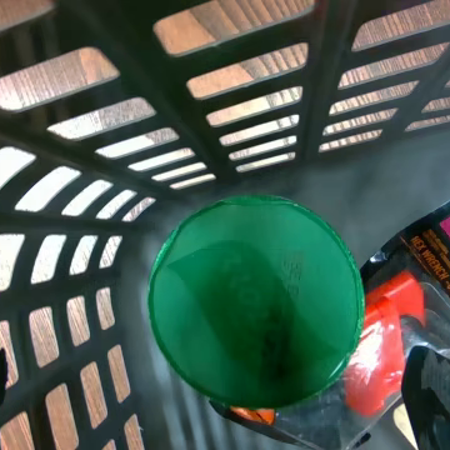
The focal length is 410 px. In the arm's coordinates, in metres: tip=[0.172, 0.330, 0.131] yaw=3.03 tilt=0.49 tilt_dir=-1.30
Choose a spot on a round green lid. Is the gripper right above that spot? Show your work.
Round green lid: pixel (258, 300)
Going straight down, the gripper lands at: (221, 330)
Error right in the image ≈ 0.012 m
Error up in the image ≈ 0.009 m
Image right, in the arm's axes = (cos(yaw), sin(yaw)) = (cos(3.03), sin(3.03)) = (-0.994, 0.111)
Image up, in the arm's axes = (-sin(yaw), cos(yaw)) = (-0.111, -0.994)
Move = error right × image right + error up × image up = 0.012 × (-0.994, 0.111) + 0.009 × (-0.111, -0.994) = (-0.013, -0.008) m
New position = tip + move = (0.172, 0.330) + (-0.013, -0.008) = (0.159, 0.322) m
Length of the move = √((-0.013)² + (-0.008)²) = 0.015 m
Lined up (within 0.02 m)? 0.015 < 0.02, so yes
